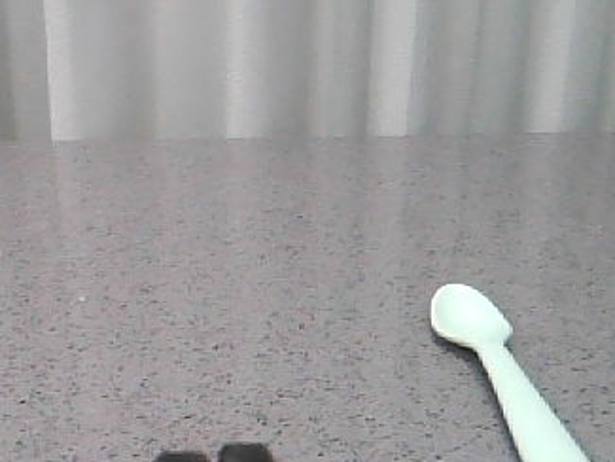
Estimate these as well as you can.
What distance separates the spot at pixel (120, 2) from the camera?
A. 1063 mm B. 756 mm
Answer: B. 756 mm
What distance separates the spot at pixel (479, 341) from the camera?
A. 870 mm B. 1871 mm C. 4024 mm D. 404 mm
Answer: D. 404 mm
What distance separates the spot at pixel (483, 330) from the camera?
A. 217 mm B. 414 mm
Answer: B. 414 mm
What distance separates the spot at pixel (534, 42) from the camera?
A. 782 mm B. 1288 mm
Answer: A. 782 mm
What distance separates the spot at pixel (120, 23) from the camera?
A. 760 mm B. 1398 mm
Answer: A. 760 mm
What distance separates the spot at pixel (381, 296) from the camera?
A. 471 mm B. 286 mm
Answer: A. 471 mm
